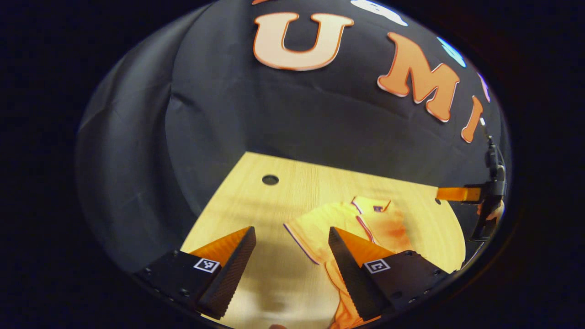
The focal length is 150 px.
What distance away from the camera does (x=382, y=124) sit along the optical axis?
0.396 m

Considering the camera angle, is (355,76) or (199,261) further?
(355,76)

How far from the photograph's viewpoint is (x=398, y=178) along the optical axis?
546 millimetres

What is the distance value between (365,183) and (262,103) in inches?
19.33

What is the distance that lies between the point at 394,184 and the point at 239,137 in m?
0.670

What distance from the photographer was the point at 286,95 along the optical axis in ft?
1.363

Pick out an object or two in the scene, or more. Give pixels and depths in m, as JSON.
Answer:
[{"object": "spread sleeve", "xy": [306, 233], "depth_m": 0.305}]

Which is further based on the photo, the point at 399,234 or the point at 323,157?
the point at 323,157

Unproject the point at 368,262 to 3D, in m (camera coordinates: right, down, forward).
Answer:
(0.054, 0.077, 0.074)

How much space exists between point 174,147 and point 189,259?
22.50 inches

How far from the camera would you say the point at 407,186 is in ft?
1.677

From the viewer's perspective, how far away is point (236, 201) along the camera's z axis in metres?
0.354

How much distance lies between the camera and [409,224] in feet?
1.072

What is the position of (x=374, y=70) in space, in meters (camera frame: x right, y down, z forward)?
(0.240, -0.326, 0.284)

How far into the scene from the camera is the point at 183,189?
55.0 centimetres

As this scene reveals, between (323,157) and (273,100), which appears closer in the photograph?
(273,100)

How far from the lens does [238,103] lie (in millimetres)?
443

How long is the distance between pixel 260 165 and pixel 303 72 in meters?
0.382
